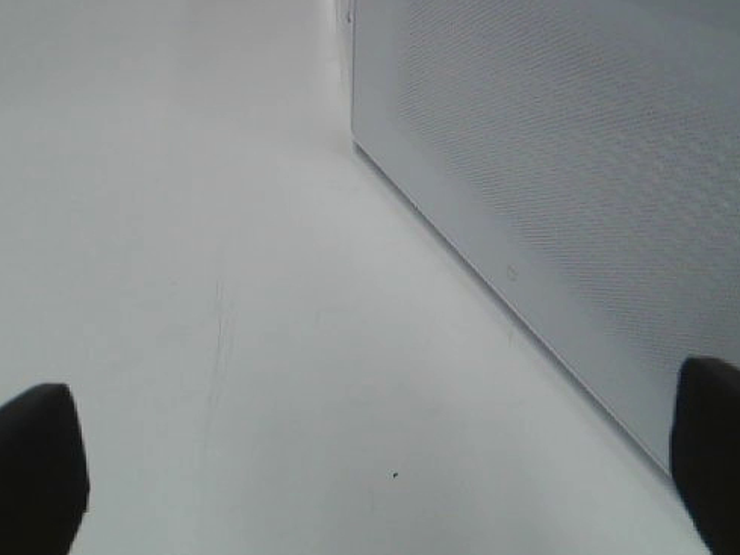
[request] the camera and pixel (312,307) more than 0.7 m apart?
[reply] Nope
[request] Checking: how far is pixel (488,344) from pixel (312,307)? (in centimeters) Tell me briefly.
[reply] The real-world distance between pixel (488,344) and pixel (312,307) is approximately 10.8 cm.
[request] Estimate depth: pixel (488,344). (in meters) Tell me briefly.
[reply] The distance between the lens and pixel (488,344) is 0.440 m.
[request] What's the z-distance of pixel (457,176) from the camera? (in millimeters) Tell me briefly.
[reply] Relative to the camera, pixel (457,176) sits at a depth of 444 mm.
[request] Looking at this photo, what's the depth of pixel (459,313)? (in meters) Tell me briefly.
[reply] From the lens, pixel (459,313) is about 0.454 m away.
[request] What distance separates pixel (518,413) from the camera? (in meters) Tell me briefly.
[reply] Pixel (518,413) is at a depth of 0.412 m.
